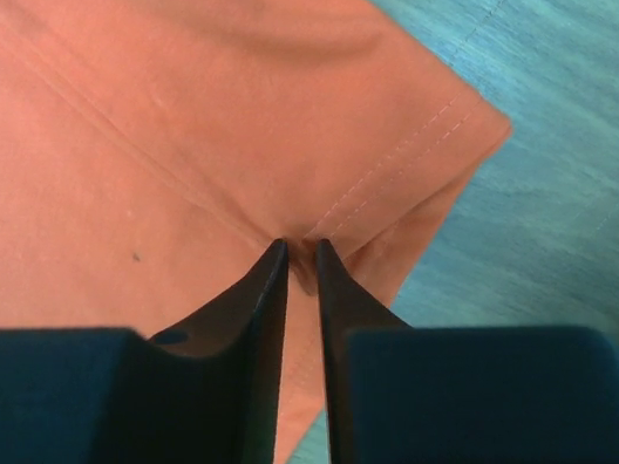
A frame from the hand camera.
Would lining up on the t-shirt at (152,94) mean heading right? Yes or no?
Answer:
no
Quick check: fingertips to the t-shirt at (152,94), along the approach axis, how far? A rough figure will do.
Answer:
~3 centimetres
